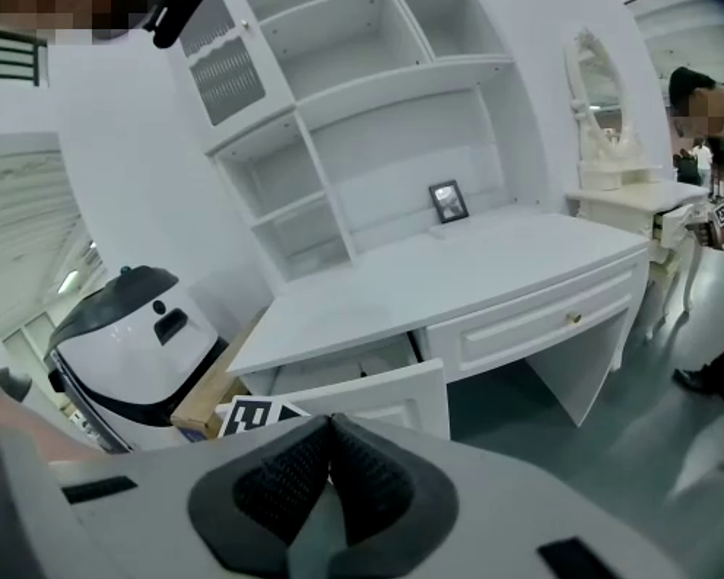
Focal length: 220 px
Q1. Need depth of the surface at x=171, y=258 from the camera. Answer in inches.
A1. Estimated at 34 inches.

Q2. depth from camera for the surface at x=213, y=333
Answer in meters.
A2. The camera is 0.80 meters from the surface at x=213, y=333.

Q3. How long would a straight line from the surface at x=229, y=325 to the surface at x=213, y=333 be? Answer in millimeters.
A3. About 220 millimeters, straight-line.

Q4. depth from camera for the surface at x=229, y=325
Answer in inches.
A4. It's 40 inches away.

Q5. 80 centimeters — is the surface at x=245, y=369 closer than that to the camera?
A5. Yes.

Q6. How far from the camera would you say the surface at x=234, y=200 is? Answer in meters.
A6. It's 0.59 meters away.

